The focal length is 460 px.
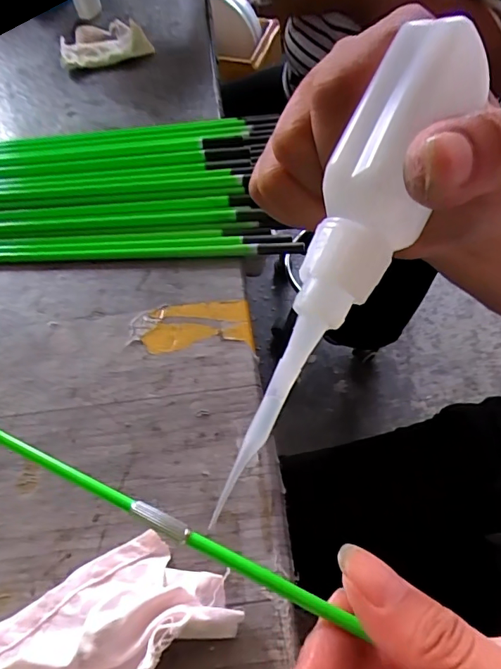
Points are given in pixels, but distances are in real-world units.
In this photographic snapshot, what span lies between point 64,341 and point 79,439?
0.078 m

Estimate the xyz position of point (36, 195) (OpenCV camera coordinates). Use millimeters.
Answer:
(-185, -120, 395)

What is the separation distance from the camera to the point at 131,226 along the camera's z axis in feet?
1.242

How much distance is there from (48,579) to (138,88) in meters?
0.463

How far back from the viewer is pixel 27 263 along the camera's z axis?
37.0 cm

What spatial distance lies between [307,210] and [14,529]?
0.798ft

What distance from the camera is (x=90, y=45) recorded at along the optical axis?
52.6 centimetres

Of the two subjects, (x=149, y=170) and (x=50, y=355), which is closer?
(x=50, y=355)

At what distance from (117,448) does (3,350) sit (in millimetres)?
120

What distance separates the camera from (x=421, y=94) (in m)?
0.111

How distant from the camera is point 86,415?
29.9 centimetres

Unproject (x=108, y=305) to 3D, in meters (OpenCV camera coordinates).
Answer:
(-0.108, -0.022, 0.346)

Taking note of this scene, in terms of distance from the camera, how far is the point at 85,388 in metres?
0.310

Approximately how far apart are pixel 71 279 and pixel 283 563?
0.843 ft

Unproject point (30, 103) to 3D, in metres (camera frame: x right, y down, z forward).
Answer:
(-0.234, -0.246, 0.486)

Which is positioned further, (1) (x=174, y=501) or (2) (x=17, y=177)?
(2) (x=17, y=177)

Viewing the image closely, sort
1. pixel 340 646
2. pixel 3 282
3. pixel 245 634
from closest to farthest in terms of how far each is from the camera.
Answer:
1. pixel 340 646
2. pixel 245 634
3. pixel 3 282

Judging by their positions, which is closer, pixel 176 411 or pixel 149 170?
pixel 176 411

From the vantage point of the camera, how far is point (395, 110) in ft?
0.364

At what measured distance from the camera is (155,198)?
1.274ft

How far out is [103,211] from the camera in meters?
0.388

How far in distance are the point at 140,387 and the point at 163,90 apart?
344 mm

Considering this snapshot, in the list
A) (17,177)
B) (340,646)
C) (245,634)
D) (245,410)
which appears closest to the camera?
(340,646)
